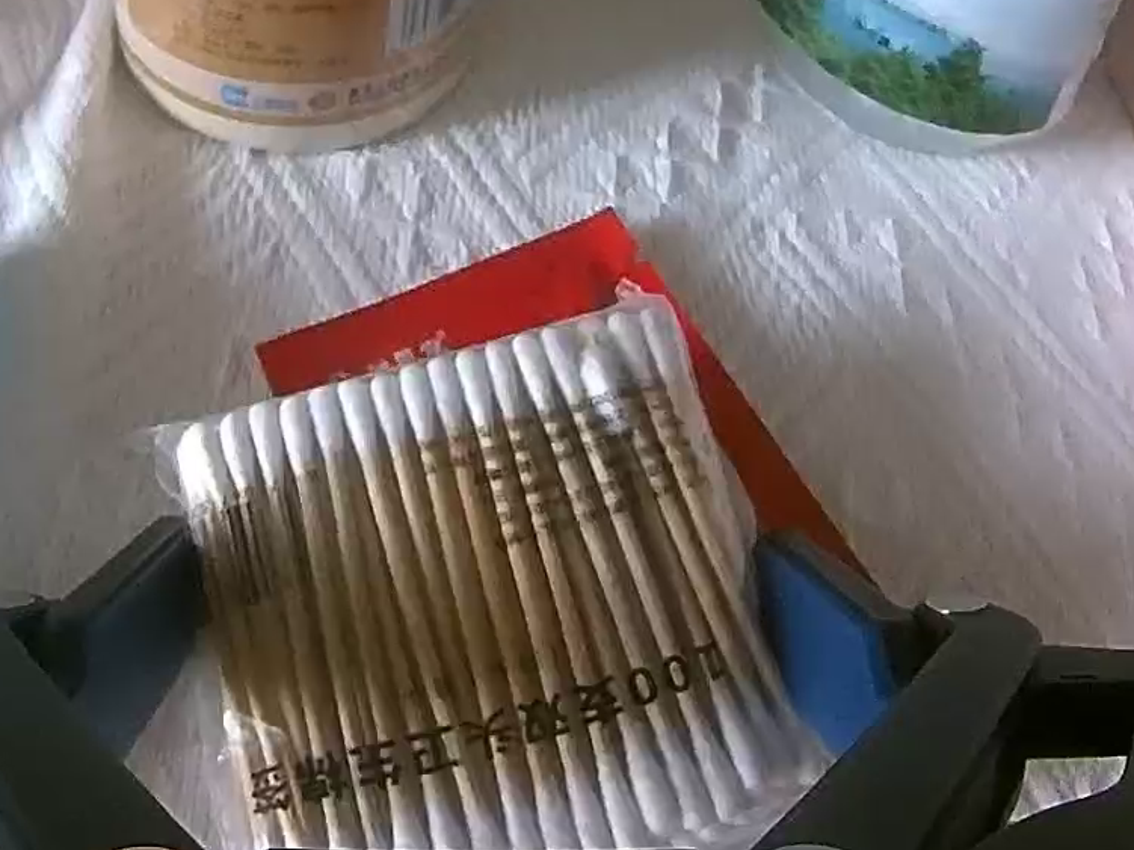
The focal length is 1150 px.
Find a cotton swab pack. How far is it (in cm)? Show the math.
Position in the image: (473, 562)
Edges: (223, 690), (754, 549)
Span in the image = sqrt((754 - 223)^2 + (690 - 549)^2) = 549 px
Actual span ≈ 6.1 cm
Depth = focal length * actual span / span in the image = 1150 * 6.1 / 549 = 12.8 cm
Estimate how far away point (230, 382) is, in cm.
17.5
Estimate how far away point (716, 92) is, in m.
0.23
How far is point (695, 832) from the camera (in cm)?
11.0
